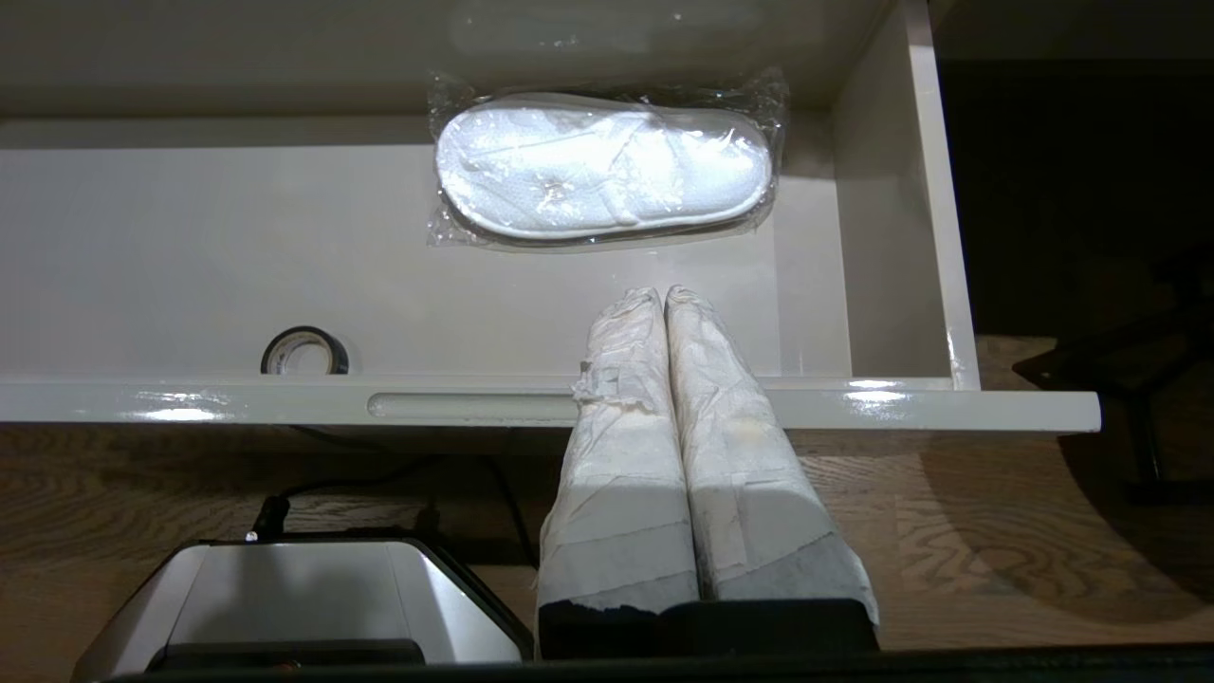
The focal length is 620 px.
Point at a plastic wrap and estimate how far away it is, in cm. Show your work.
Position in the image: (592, 164)
Edge pixels: (436, 163), (781, 156)
Size in pixels = √((781 − 436)² + (163 − 156)²) = 345 px
Physical size ≈ 28.5 cm
Depth = focal length × physical size / size in pixels = 620 × 28.5 / 345 = 51.2 cm
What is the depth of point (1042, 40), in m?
0.566
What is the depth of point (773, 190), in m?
0.521
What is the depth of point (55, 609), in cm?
85.0
